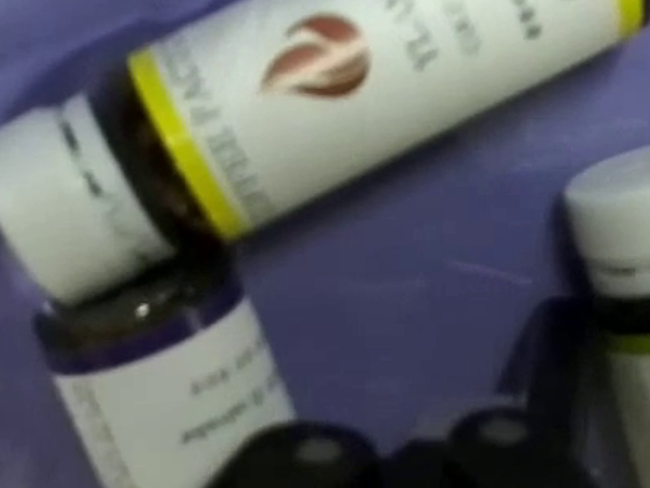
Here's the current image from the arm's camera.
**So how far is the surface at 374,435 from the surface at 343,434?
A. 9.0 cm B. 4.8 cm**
B

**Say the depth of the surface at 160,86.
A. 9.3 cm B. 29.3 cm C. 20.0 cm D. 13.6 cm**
D

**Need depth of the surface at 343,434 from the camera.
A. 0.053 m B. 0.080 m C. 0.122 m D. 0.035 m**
C

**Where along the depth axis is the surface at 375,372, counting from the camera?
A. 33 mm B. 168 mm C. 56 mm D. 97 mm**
B

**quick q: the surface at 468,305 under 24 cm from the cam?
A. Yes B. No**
A

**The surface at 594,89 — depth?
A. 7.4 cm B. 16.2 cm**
B

